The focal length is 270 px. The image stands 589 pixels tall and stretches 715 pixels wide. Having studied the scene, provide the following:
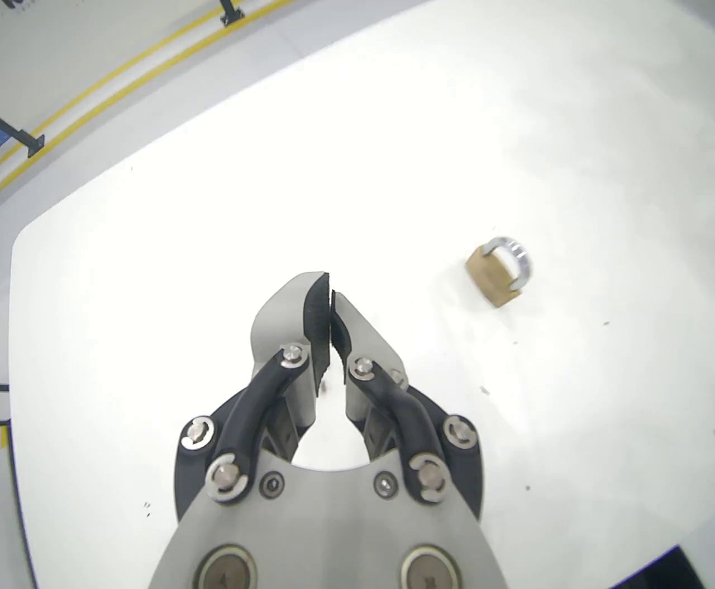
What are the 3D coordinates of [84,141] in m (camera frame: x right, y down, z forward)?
(-1.418, -0.872, 1.370)

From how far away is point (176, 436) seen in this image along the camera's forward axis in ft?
0.751

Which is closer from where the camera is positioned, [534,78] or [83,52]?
[534,78]

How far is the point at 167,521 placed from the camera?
0.690 feet

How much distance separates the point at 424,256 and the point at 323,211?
0.109 metres

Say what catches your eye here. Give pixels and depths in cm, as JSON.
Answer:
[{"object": "brass padlock", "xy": [494, 276], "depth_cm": 19.5}]

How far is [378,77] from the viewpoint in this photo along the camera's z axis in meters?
0.307

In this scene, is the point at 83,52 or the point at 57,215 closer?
the point at 57,215

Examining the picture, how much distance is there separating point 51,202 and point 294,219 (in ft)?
6.147

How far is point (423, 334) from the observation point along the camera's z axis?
0.710 ft

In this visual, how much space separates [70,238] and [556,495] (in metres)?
0.567

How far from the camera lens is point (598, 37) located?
0.895 ft

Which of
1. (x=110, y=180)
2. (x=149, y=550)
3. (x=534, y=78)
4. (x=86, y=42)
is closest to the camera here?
(x=149, y=550)

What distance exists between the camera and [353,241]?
252 millimetres

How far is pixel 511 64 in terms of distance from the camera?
0.281 m

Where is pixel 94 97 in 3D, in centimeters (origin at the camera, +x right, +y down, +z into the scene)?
(-144.8, -119.0, 143.2)

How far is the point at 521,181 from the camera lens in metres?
0.241

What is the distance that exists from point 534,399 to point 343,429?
0.144 m
